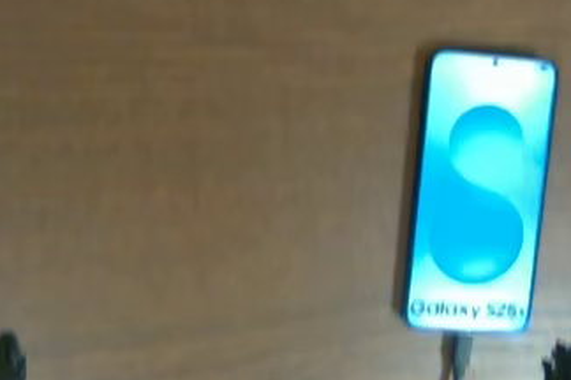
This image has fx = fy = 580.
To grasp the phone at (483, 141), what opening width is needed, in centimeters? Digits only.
7.7
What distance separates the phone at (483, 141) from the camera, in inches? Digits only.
12.8
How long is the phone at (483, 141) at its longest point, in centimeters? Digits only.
16.0
